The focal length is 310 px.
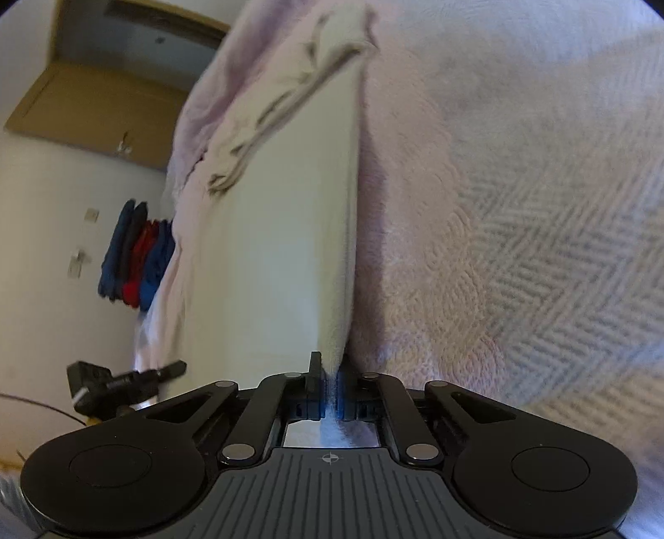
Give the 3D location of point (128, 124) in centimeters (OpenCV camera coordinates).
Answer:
(-154.3, -113.0, 181.2)

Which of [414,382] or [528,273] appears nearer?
[528,273]

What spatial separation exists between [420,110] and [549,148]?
100 millimetres

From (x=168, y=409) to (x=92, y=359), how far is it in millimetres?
2006

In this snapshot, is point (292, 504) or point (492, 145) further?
point (492, 145)

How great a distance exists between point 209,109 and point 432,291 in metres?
0.754

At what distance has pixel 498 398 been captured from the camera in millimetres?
117

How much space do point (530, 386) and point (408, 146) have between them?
161mm

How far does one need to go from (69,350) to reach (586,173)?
2.149 metres

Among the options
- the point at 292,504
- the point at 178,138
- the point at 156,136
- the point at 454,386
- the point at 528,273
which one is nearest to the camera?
the point at 292,504

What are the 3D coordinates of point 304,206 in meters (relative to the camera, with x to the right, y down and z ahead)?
(-0.025, -0.058, 0.283)

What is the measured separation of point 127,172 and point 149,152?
219 millimetres

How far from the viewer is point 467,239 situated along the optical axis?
0.479ft

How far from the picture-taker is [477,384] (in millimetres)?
128

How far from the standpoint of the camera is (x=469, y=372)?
0.133m

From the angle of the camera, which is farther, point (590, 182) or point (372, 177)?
point (372, 177)

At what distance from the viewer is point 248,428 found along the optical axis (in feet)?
0.209

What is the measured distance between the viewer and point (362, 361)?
0.191 meters

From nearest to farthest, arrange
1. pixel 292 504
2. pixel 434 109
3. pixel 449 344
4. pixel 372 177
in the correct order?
pixel 292 504
pixel 449 344
pixel 434 109
pixel 372 177

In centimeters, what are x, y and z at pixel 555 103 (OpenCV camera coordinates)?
(10.9, -8.3, 10.7)

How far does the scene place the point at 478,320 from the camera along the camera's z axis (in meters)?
0.135

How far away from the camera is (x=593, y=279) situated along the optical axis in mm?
89

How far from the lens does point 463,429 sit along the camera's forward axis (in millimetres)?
60
